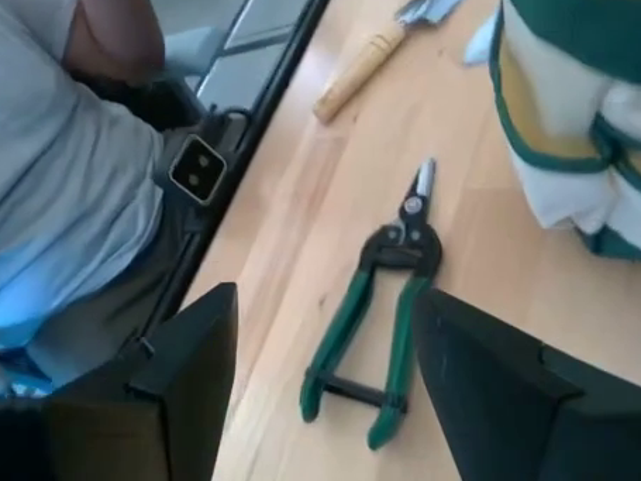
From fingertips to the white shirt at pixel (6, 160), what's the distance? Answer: 42.7 centimetres
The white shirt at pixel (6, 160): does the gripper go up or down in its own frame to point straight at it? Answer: down
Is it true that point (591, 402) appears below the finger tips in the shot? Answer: yes
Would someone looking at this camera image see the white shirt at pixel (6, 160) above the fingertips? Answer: yes
